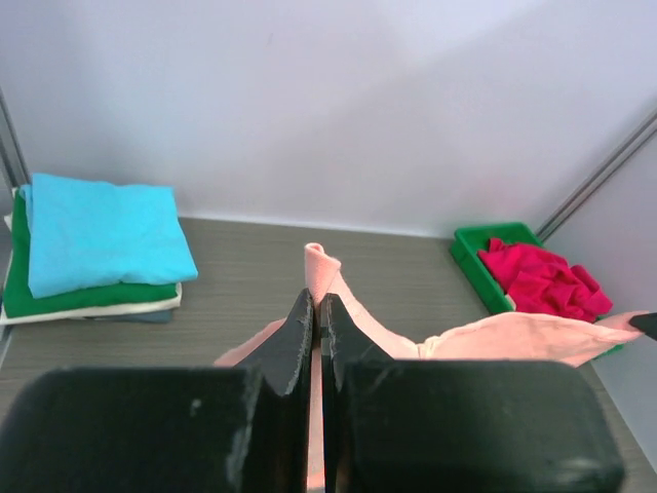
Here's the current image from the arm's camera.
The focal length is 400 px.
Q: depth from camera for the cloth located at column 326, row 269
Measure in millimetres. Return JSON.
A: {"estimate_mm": 148}
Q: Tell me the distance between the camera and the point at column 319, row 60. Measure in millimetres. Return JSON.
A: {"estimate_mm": 641}
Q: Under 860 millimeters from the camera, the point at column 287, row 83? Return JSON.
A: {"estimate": true}
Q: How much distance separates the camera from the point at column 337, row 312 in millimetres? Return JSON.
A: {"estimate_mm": 118}
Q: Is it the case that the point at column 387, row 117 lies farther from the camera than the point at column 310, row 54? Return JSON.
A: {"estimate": true}
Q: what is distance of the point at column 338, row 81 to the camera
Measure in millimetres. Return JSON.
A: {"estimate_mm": 673}
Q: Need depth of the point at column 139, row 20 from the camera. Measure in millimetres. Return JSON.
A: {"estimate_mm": 555}
